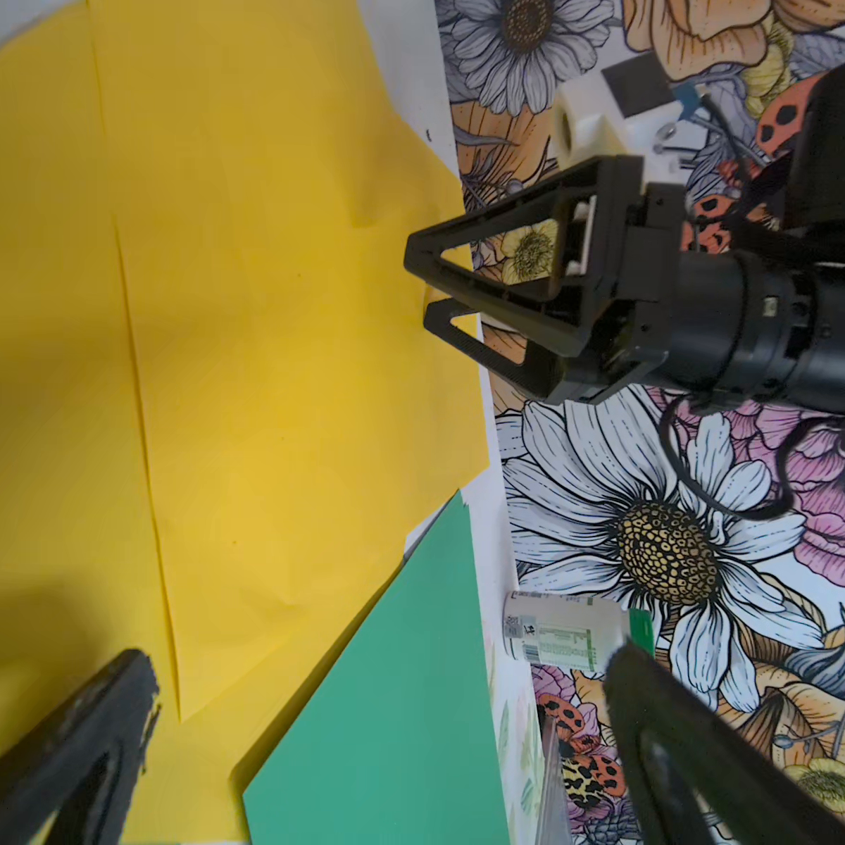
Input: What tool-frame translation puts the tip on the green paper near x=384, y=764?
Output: Left by 0.0in; down by 5.0in; forward by 2.1in.
